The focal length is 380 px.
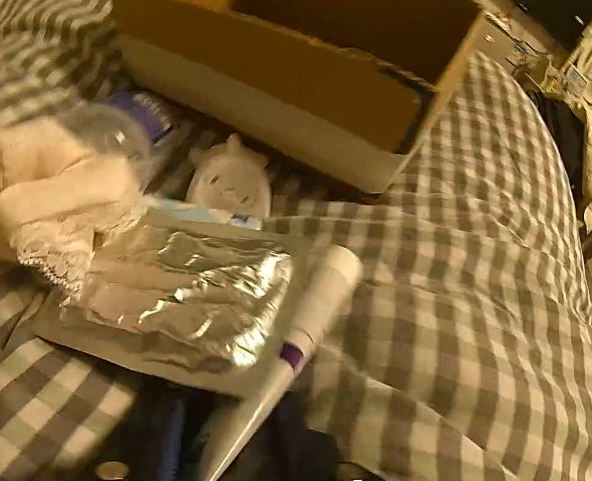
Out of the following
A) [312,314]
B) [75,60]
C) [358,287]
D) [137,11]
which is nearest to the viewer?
[312,314]

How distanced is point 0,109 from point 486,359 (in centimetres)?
27.7

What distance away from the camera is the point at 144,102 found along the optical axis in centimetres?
19.6

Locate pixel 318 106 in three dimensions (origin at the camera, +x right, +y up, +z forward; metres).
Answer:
(0.014, 0.074, 0.198)

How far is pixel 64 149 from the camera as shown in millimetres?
116

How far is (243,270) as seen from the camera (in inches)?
5.12

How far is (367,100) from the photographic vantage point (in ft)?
0.591

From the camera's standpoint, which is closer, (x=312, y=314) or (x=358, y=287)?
(x=312, y=314)

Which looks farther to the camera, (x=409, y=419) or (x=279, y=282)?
(x=279, y=282)

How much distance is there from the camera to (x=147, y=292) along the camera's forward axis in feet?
0.399

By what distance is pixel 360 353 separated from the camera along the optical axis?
13.6 centimetres

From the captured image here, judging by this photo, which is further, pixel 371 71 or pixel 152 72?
pixel 152 72

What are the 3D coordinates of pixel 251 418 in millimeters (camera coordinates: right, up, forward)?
(-11, -49, 95)

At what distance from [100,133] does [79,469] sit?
150 mm

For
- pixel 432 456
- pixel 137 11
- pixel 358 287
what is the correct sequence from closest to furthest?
pixel 432 456 < pixel 358 287 < pixel 137 11

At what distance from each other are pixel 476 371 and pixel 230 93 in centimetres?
20.1

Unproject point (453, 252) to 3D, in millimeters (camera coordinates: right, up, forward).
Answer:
(86, -3, 193)

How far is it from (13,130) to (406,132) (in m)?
0.178

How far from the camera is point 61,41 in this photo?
0.234 m

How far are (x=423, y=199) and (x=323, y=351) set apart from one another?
160mm

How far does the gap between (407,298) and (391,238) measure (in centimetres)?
4.8

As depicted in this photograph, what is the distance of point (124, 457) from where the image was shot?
69mm

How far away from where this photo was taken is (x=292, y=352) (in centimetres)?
11.3
